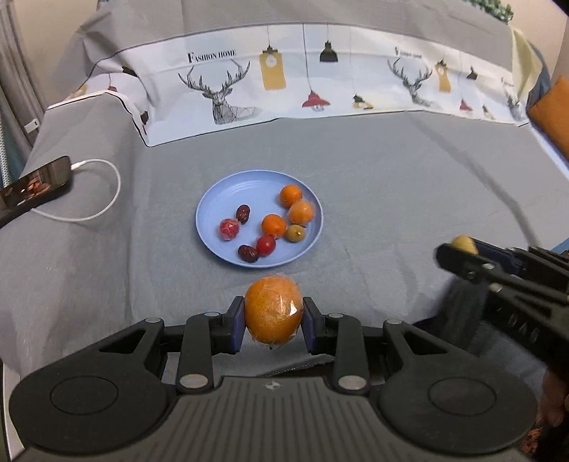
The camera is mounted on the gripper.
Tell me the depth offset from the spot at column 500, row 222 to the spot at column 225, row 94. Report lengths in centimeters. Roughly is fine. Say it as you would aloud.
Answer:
Eighteen centimetres.
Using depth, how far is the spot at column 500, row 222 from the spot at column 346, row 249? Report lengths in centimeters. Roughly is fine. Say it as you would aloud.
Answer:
Thirty-nine centimetres.
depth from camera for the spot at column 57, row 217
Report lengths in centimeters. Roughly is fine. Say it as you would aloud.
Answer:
Twenty-four centimetres.
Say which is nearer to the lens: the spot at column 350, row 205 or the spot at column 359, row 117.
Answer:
The spot at column 350, row 205.
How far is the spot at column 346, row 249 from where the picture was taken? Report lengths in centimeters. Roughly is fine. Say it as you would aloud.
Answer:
Forty-one centimetres.
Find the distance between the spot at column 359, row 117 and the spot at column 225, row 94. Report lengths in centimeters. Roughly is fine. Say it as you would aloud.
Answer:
Thirty-six centimetres.
